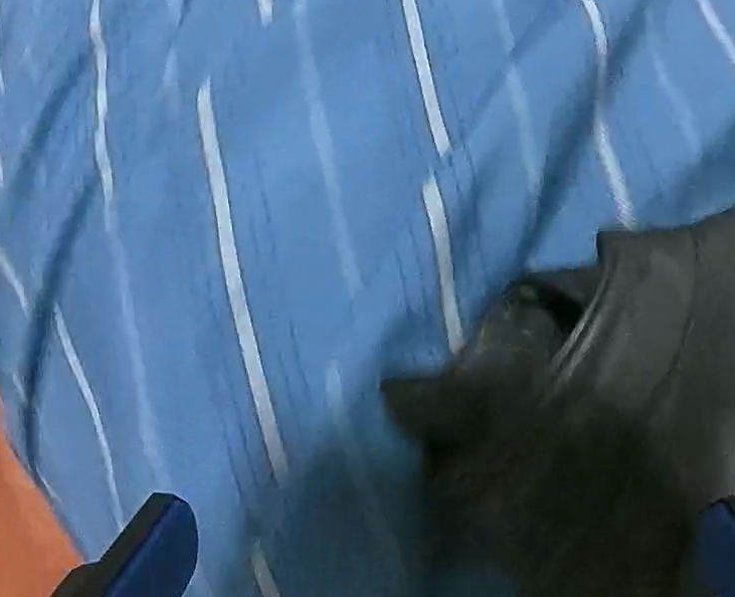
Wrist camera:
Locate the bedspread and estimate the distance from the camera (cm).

x=389, y=39, 19.2 cm

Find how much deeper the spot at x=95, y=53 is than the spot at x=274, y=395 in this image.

about 3.3 cm

